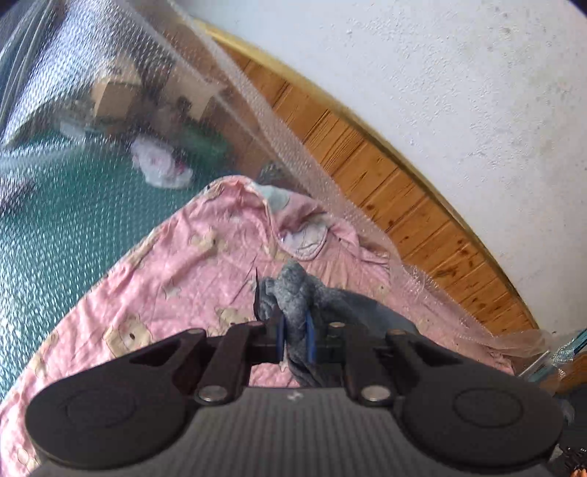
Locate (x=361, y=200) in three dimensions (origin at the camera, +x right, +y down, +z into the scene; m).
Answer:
(0.146, -0.108, 0.586)

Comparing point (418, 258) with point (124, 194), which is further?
point (418, 258)

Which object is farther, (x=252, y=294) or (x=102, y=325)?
(x=252, y=294)

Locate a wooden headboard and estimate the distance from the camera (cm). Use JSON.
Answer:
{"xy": [385, 183], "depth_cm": 54.8}

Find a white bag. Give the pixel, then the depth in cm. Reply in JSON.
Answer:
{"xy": [161, 165], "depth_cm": 41.6}

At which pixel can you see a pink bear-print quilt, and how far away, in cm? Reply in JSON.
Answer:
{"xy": [191, 264], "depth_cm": 35.5}

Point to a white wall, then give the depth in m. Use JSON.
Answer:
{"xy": [440, 73], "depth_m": 0.383}

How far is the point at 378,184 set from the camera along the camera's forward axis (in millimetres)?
553

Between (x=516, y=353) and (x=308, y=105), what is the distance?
3.717 feet

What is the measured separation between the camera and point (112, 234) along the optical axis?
314 mm

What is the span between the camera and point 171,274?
325 mm

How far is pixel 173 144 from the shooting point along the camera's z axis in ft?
1.412

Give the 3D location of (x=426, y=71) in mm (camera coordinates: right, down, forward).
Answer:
(245, -333, 389)

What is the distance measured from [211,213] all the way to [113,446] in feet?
1.399

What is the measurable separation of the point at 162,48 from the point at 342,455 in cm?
50.4

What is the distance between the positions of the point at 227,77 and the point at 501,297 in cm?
92.5

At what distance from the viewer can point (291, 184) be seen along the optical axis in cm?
50.8

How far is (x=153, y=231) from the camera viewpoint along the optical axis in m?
0.355

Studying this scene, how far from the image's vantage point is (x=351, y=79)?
43.5 cm

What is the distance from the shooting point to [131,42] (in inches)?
10.98

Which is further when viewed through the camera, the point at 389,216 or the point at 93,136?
the point at 389,216
